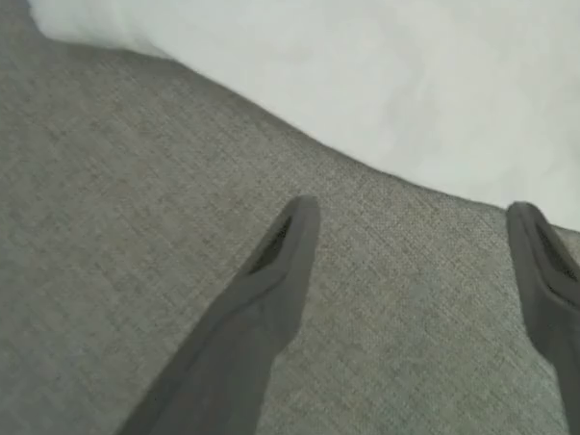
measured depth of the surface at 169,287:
121 millimetres.
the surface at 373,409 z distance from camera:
115 millimetres.
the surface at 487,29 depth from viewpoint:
138 millimetres.
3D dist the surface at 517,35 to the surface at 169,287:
127 millimetres.
